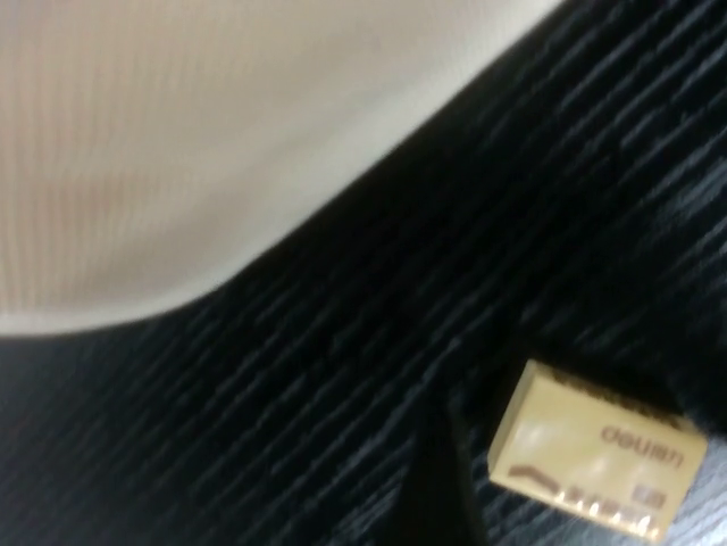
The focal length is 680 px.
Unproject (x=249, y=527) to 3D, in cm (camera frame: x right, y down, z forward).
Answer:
(-2.3, 5.2, 14.7)

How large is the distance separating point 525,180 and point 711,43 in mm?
39

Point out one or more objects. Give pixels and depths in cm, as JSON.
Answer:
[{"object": "eraser", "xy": [595, 466], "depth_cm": 12.1}]

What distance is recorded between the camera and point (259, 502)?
146 mm

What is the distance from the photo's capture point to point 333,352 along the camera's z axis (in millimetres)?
138

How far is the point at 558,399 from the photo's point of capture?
12.1 cm

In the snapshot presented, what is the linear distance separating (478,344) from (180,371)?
62 mm

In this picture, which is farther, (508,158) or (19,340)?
(19,340)

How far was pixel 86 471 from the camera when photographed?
15.4 cm

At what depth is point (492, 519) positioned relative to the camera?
0.454 ft

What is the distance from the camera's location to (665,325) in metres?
0.13

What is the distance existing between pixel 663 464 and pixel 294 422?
0.07 m

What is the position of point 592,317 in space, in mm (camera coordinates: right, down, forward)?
(44, 7, 130)

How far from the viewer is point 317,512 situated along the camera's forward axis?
0.256 feet

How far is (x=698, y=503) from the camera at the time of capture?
131 mm

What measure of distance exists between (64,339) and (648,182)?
0.12 m
